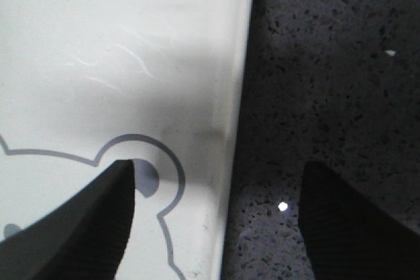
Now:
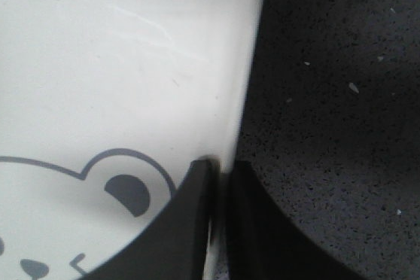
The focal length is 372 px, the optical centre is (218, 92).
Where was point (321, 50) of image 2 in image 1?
[417, 26]
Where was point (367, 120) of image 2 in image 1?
out of view
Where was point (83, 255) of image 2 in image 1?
out of view
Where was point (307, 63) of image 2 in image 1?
[391, 53]
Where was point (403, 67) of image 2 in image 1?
out of view
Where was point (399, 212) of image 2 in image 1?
out of view
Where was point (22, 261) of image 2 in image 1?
out of view
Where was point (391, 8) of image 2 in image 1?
out of view
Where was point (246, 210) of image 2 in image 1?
on the gripper
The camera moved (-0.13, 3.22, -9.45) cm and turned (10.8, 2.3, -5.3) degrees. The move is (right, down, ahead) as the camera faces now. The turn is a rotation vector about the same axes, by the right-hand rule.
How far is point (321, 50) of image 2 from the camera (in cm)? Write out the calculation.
In image 1: (417, 26)
Lens distortion: small
Corrected for the turn = (417, 26) rotated by (-10.8, -2.3, 5.3) degrees = (398, 115)
Parallax in x = 398 − 321 = 77 px
Pixels from centre = 398 − 218 = 180 px
Depth = (focal length × move right − pixels from centre × move ahead) / parallax = (372 × (-0.13) − 180 × (-9.45)) / 77 = (-48.36 − (-1701)) / 77 = 1652.64 / 77 = 21.5 cm
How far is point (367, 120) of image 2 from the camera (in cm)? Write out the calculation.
In image 1: out of view, so can't triangulate
Depth by eye ≈ 21.7 cm
